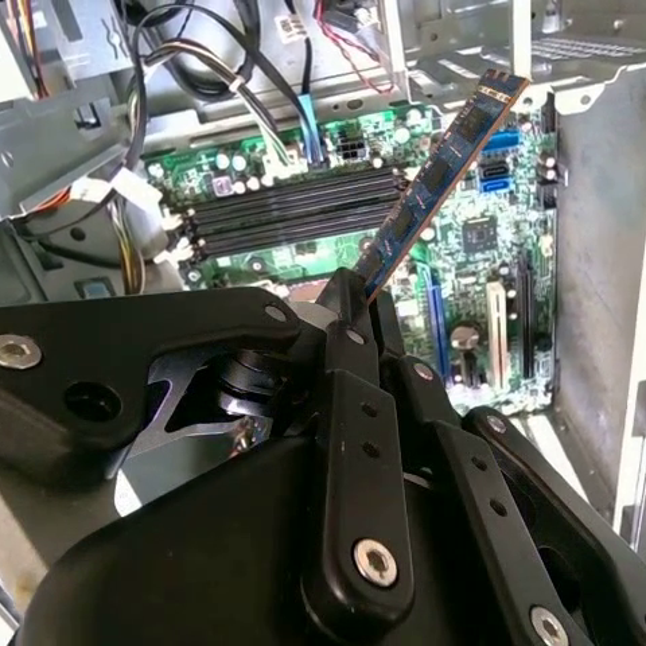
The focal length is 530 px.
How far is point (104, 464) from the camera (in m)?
0.069
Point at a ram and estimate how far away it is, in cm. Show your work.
Location: (438, 182)
Opposite edges: (364, 287), (509, 74)
Apparent size = √((509 - 364)² + (287 - 74)²) = 258 px
Actual size ≈ 6.6 cm
Distance = focal length · actual size / apparent size = 530 · 6.6 / 258 = 13.6 cm
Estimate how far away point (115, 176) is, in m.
0.306
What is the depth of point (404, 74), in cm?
17.9
